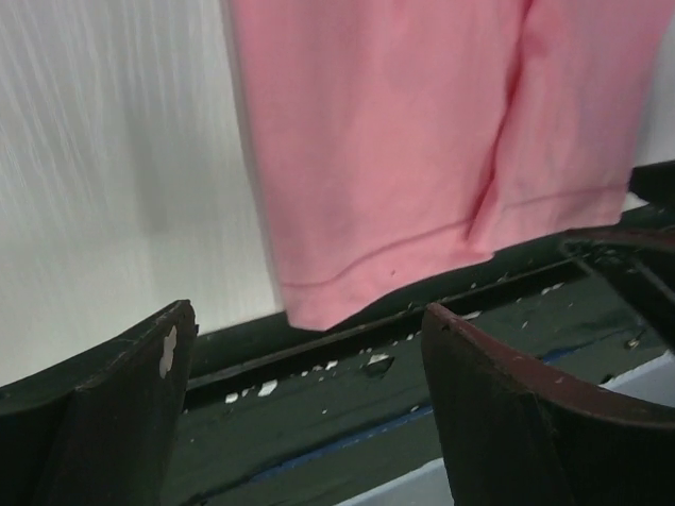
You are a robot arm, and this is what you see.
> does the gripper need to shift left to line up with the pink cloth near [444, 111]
no
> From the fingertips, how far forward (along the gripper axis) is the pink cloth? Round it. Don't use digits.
nine centimetres
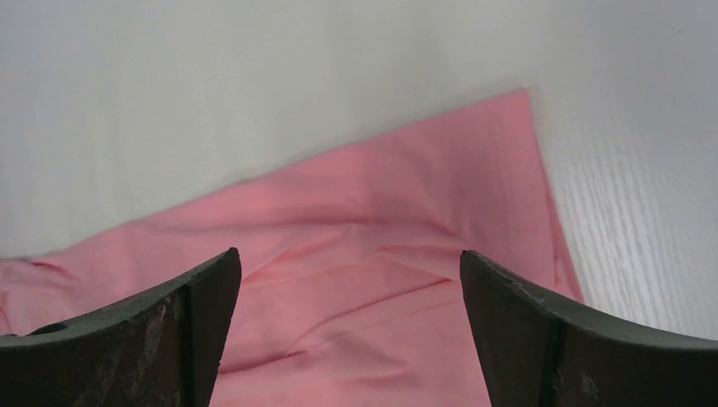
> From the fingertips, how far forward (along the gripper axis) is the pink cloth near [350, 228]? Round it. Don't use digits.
seven centimetres
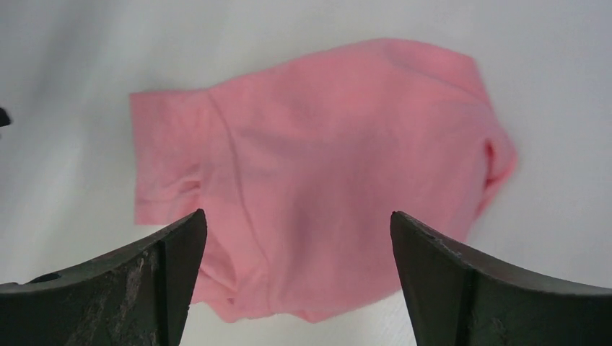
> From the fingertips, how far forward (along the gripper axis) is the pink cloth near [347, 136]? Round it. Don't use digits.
thirteen centimetres
